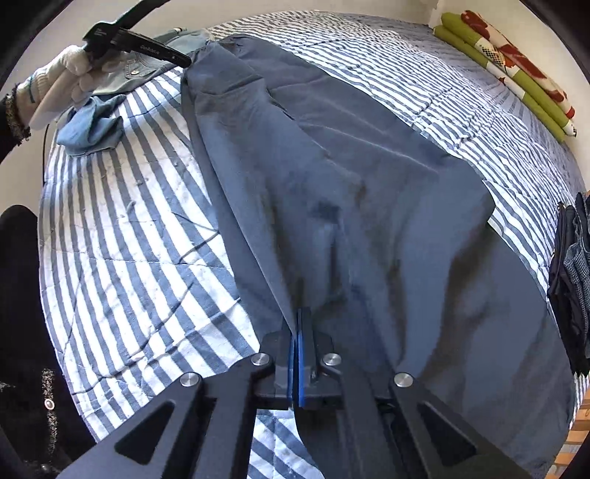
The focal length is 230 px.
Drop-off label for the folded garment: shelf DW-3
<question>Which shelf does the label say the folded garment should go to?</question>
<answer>The folded garment should go to shelf DW-3.</answer>
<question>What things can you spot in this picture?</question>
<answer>Clothes, striped bedding, folded fabrics, gloved hand, grippers</answer>
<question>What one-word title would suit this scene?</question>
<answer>Laundry</answer>
<question>What's the distance to the point at (335,163) from the camera position?</question>
<answer>146 millimetres</answer>
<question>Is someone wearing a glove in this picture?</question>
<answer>Yes, a hand in a light-colored glove is visible at the upper left.</answer>
